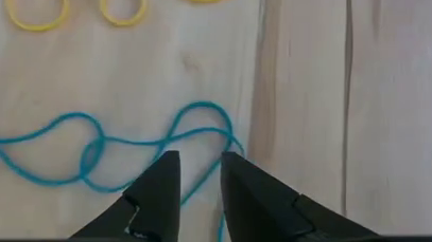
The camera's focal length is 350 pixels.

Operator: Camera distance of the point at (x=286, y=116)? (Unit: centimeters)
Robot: approximately 17.1 cm
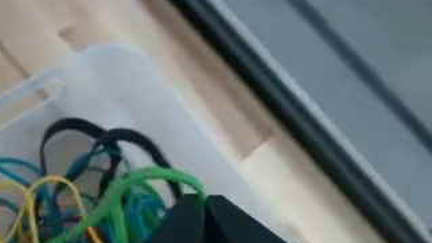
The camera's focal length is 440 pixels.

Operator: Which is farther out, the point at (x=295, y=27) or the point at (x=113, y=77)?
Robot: the point at (x=295, y=27)
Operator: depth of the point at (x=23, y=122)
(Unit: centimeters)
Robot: approximately 28.3 cm
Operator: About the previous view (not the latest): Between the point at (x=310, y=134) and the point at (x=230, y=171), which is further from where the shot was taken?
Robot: the point at (x=310, y=134)
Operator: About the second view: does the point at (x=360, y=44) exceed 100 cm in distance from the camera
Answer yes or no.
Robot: yes
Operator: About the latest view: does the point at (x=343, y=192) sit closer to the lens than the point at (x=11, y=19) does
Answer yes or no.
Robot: no
